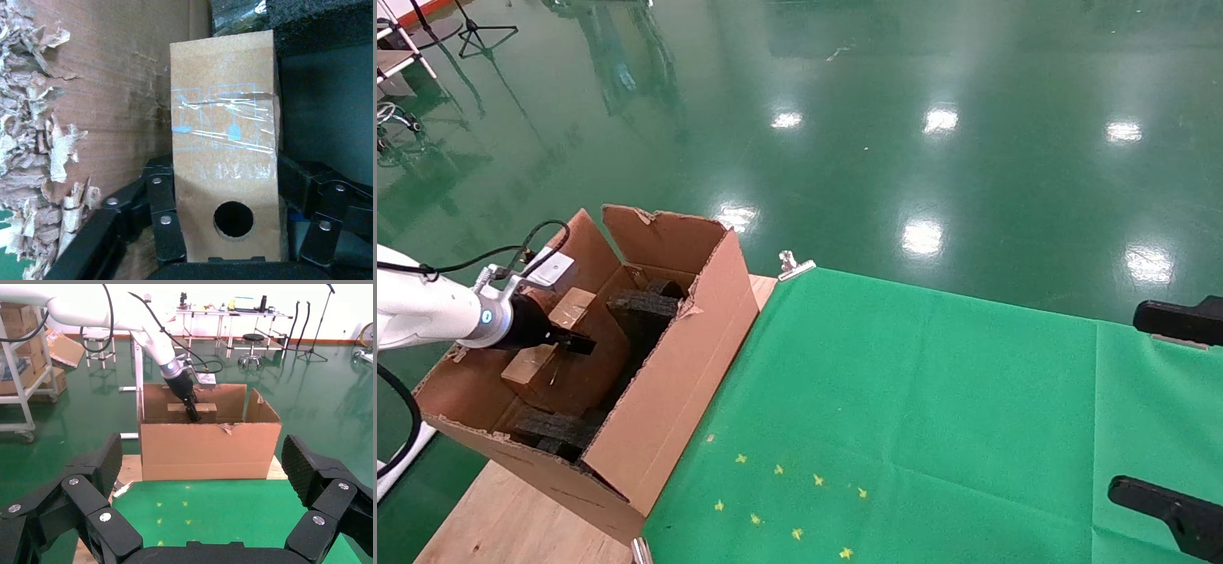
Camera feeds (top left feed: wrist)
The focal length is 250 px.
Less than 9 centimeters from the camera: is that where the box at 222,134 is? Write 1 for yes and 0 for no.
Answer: 0
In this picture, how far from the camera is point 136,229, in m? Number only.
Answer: 0.117
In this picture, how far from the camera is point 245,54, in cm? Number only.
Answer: 12.3
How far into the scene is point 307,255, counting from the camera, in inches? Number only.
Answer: 3.0
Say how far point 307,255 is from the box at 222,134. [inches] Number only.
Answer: 2.6
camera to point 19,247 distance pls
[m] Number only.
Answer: 0.098
